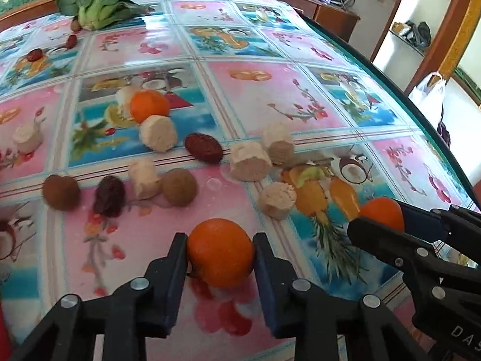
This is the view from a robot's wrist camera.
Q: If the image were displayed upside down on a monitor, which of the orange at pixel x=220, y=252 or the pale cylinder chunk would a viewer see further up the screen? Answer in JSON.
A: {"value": "the orange"}
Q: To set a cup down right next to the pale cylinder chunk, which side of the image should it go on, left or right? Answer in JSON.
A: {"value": "left"}
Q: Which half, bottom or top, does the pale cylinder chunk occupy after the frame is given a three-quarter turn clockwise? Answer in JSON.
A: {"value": "bottom"}
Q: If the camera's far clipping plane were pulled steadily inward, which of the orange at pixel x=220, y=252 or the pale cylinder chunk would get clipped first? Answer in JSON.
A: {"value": "the pale cylinder chunk"}
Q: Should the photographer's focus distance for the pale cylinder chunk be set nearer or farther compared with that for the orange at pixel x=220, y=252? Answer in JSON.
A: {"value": "farther"}
